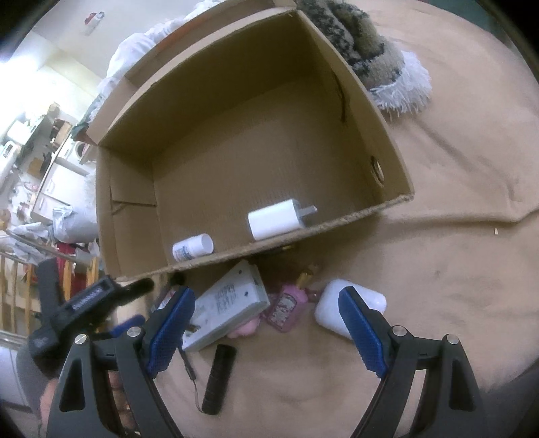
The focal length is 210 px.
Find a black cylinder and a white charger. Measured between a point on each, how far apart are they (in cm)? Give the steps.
Black cylinder: pixel (219, 379), depth ~ 17.1 cm
White charger: pixel (279, 219), depth ~ 17.3 cm
Difference in the image plane ~ 17.3 cm
Depth difference = 17.3 - 17.1 = 0.2 cm
Total distance = sqrt(difference in the image plane**2 + depth difference**2) = sqrt(17.3**2 + 0.2**2) = 17.3 cm
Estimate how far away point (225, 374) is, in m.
0.175
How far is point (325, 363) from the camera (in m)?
0.151
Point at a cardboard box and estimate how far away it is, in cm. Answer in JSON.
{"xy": [387, 142], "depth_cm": 9.4}
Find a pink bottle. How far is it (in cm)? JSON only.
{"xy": [286, 308], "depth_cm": 16.9}
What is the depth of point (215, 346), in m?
0.198
